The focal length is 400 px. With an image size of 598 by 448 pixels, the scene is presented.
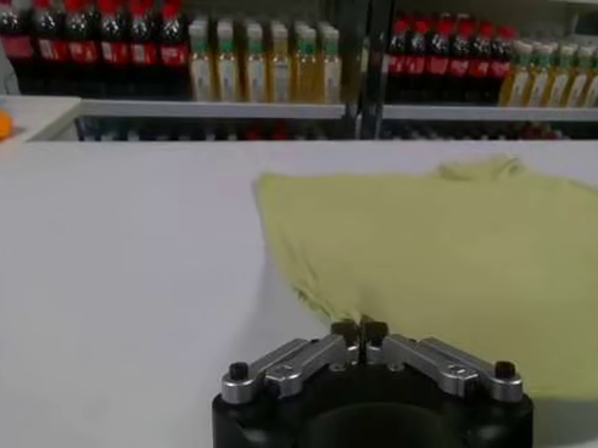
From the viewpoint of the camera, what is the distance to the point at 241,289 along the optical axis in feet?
1.230

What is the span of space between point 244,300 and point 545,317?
0.887ft

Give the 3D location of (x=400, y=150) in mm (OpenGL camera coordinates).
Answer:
(178, 129, -689)

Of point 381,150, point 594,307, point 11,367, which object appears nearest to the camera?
point 11,367

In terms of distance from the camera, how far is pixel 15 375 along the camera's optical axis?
0.293m

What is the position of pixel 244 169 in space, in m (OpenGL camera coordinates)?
(-0.079, 0.079, -0.598)

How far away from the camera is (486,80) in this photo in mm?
1221

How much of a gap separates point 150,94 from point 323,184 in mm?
770

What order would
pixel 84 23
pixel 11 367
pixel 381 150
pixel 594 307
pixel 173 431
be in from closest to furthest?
pixel 173 431
pixel 11 367
pixel 594 307
pixel 381 150
pixel 84 23

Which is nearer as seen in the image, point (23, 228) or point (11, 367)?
point (11, 367)

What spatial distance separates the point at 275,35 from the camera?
43.17 inches

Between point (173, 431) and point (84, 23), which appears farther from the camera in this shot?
point (84, 23)

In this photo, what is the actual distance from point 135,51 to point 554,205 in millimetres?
1021

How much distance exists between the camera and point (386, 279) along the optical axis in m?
0.380

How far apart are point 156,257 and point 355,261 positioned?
20.0 centimetres

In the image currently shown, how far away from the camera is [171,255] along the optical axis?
419 millimetres

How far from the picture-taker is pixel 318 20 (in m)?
1.303

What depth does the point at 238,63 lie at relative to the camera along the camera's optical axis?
3.667ft

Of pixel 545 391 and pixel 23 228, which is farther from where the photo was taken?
pixel 23 228

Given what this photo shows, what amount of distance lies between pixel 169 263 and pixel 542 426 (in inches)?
13.46

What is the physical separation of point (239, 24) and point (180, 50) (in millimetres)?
187

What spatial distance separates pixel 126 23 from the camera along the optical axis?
1036 mm

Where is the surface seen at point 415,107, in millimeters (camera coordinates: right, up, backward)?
(358, 355, -1196)
